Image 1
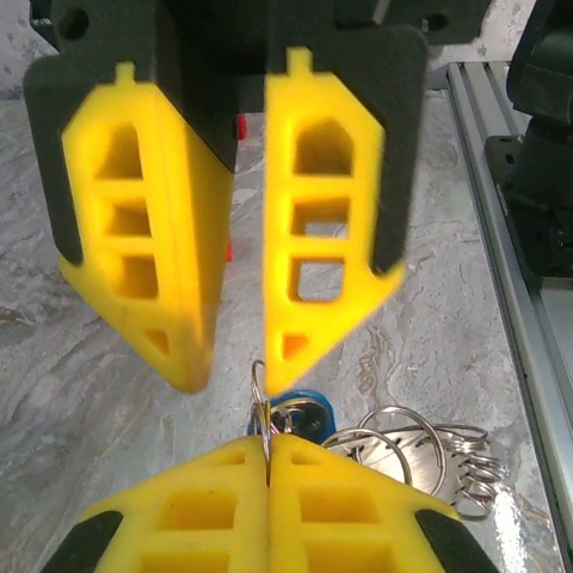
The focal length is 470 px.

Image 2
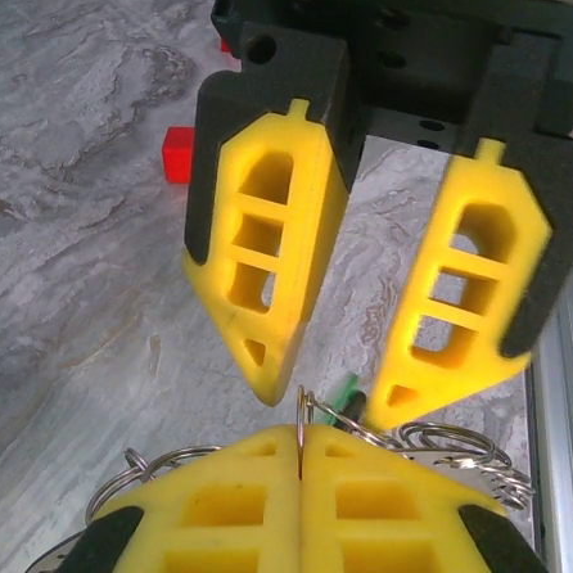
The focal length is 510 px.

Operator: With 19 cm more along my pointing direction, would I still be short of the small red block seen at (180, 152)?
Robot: Yes
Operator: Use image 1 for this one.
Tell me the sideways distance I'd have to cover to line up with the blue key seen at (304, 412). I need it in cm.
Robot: 2.0 right
